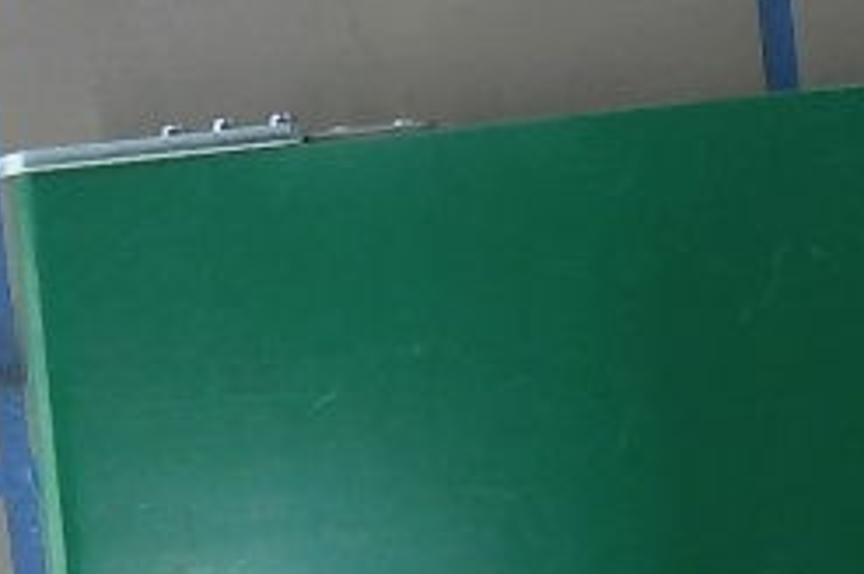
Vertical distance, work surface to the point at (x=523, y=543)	7cm
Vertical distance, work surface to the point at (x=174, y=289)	7cm
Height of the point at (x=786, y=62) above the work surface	0cm
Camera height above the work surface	48cm
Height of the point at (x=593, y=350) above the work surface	7cm
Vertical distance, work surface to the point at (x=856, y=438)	7cm
